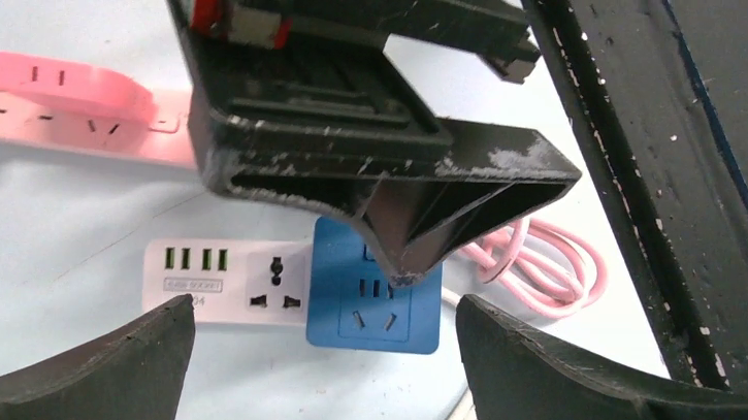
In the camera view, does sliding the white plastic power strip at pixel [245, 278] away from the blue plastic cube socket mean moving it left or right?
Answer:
left
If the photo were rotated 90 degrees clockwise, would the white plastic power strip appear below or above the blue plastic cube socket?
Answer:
above
